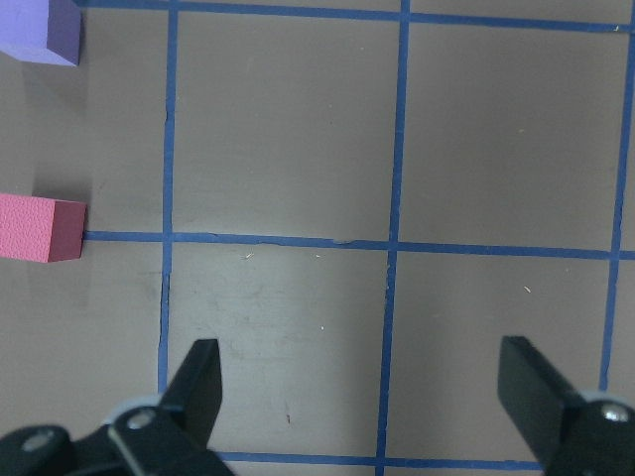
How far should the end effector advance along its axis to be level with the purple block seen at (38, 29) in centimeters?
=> 29.7 cm
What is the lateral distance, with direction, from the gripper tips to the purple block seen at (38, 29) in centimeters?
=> 28.1 cm left
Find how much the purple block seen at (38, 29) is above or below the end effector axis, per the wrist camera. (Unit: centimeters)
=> 17.0 cm up
